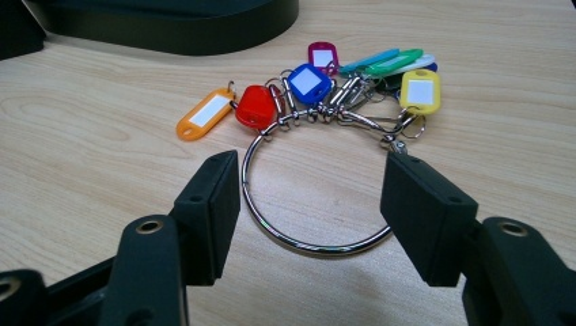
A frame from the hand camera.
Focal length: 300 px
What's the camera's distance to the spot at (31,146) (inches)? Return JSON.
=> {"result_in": 7.3}
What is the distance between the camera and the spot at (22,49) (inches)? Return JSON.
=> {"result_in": 10.4}
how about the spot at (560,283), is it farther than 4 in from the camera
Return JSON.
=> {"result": false}
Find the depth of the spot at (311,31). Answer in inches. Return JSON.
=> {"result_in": 10.0}
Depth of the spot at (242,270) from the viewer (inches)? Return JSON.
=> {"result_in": 4.9}
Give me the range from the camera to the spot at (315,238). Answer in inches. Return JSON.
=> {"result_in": 5.2}
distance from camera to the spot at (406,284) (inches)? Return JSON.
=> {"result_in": 4.6}
